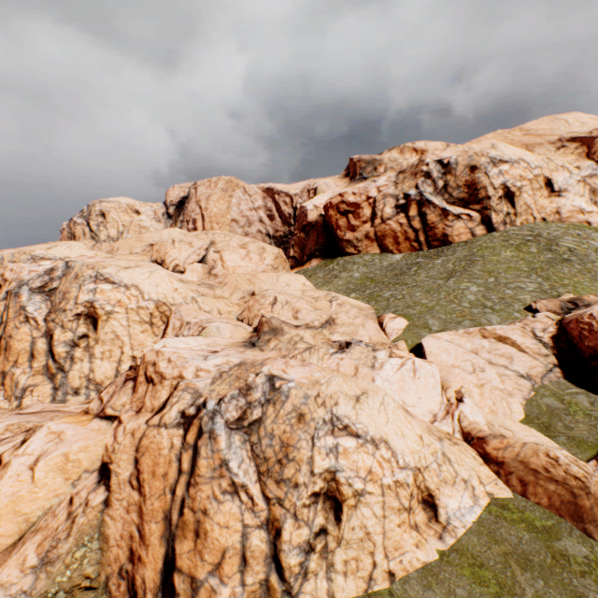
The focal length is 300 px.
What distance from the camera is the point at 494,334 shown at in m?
22.2

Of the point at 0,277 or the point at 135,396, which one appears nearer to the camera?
the point at 135,396

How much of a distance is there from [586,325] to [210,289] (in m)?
35.2

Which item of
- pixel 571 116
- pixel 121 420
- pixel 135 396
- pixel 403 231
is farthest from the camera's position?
pixel 571 116

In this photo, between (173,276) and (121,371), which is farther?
(173,276)

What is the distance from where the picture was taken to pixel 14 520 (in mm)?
14094

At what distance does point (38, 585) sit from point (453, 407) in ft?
67.0

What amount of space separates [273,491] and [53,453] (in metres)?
13.3

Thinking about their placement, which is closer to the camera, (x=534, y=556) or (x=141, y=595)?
(x=534, y=556)

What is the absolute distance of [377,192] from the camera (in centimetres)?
4988

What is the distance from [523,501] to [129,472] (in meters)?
17.2

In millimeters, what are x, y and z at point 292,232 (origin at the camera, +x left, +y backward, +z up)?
(1371, -67500, 15082)

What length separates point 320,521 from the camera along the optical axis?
10875 millimetres

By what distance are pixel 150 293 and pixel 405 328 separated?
24054 millimetres

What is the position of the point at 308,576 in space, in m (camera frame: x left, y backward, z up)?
(-0.34, -10.51, -9.74)

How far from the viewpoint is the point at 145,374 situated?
657 inches

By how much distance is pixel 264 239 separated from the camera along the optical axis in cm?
7819

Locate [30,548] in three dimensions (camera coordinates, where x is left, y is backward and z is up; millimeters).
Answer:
(11350, -12633, -10560)

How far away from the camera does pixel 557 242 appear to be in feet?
119

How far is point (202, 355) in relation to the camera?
1648 centimetres

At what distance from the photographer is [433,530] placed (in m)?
12.2

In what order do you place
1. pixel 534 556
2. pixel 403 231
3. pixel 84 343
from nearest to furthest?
pixel 534 556, pixel 84 343, pixel 403 231

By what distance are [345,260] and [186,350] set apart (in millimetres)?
37224
